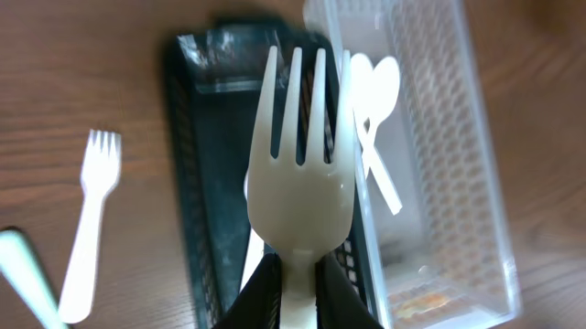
the spot at (35, 211) range from camera: 24.5 centimeters
the spot at (525, 307) or the spot at (266, 30) farther away: the spot at (525, 307)
the spot at (26, 124) camera depth: 24.8 centimeters
